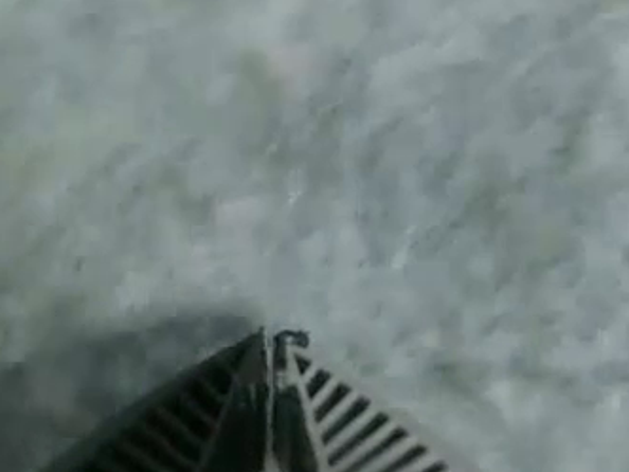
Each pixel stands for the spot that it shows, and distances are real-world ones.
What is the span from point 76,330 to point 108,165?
1.10 inches

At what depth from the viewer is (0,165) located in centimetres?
14.5

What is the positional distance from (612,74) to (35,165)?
0.308 ft

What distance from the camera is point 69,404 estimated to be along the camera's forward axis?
0.461 ft

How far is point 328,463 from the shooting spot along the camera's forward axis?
103 mm

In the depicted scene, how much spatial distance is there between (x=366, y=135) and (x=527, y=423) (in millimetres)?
50

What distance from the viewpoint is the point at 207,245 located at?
13.8 cm

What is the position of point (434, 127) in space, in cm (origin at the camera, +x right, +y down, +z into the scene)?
(1.9, -1.7, 13.2)

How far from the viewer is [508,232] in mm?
129

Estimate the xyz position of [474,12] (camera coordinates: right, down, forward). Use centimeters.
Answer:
(2.5, -3.5, 13.2)

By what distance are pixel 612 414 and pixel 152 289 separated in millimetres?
73

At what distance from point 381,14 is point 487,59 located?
1.8 cm

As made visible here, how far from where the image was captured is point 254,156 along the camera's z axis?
5.41 inches

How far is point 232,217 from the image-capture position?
0.451 feet

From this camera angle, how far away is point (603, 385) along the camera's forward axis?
4.95 inches

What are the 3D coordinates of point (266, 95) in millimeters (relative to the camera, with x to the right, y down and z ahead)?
(-8, -23, 138)

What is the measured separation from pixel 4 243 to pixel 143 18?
45 mm

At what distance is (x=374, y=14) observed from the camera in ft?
0.44
